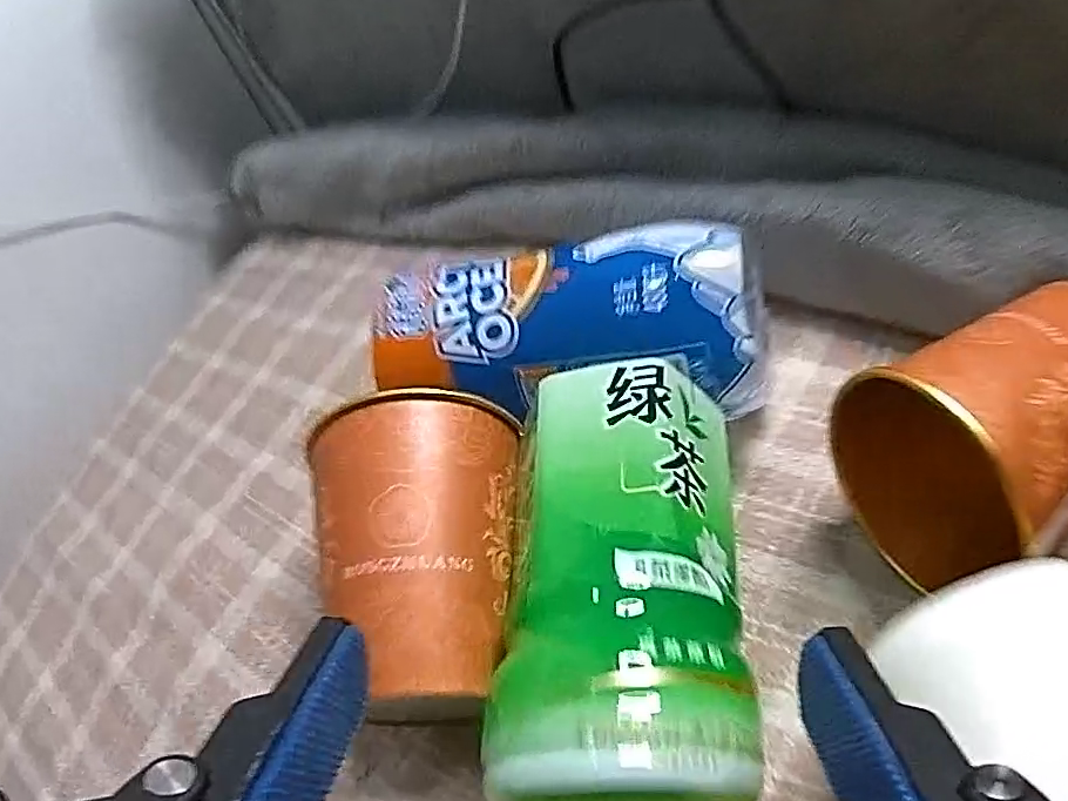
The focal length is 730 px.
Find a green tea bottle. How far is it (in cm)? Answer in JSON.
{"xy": [620, 708], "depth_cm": 13.7}
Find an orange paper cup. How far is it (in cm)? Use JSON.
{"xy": [939, 443], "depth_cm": 20.4}
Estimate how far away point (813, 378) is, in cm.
24.6
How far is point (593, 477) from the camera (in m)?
0.179
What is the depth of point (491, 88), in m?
0.331
